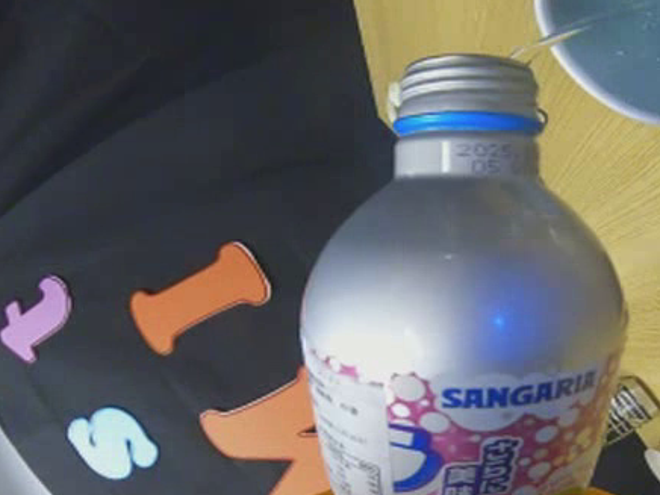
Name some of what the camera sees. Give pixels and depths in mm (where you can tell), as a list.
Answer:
- black cloth wall [109,209]: 808 mm
- thin clear stream [586,24]
- silver bottle [460,345]: 70 mm

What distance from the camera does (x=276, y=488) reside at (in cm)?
74.0

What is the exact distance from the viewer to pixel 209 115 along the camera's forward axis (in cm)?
79.8

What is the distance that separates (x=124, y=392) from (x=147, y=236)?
0.306 metres

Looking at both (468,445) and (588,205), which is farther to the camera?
(588,205)

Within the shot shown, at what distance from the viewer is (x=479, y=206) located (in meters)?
0.080

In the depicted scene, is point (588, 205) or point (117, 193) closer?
point (588, 205)

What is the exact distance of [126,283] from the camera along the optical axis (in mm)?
802

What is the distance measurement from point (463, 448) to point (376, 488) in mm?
23

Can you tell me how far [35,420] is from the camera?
79.2 cm

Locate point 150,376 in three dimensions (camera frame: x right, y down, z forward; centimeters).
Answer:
(-31.6, 23.5, 78.5)

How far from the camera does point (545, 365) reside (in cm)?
6.9

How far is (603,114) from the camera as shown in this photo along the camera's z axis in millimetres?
238

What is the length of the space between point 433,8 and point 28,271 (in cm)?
83.8

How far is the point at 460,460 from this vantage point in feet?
0.242

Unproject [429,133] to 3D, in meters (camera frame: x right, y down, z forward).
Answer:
(0.017, -0.024, 0.087)

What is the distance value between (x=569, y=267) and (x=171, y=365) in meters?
0.804

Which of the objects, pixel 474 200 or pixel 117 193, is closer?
pixel 474 200
